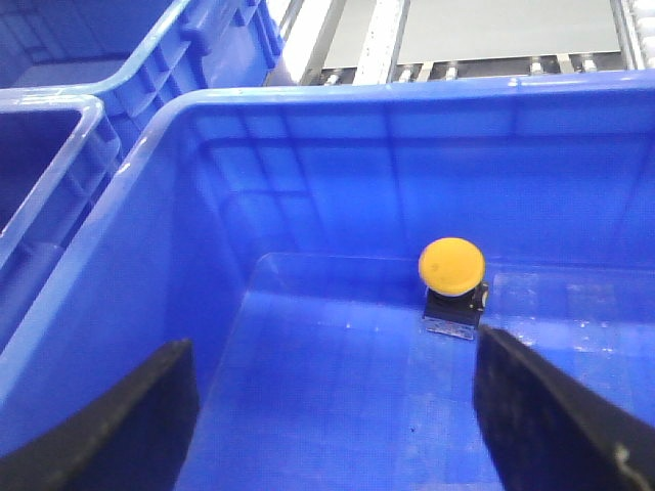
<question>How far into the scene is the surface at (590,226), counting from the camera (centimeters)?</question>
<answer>approximately 31.7 cm</answer>
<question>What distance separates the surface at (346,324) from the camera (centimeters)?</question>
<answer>approximately 36.6 cm</answer>
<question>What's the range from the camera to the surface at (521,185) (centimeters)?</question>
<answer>approximately 30.1 cm</answer>
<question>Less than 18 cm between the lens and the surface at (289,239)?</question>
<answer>no</answer>
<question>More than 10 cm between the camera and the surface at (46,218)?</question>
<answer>yes</answer>
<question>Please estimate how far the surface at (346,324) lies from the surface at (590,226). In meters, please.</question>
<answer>approximately 0.174 m</answer>
